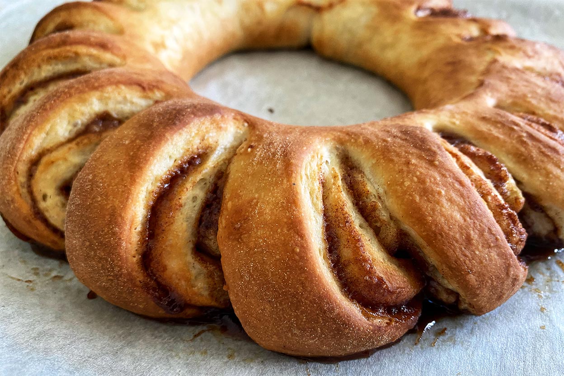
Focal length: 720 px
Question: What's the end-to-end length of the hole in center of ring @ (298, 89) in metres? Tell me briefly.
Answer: Somewhere around 0.100 metres.

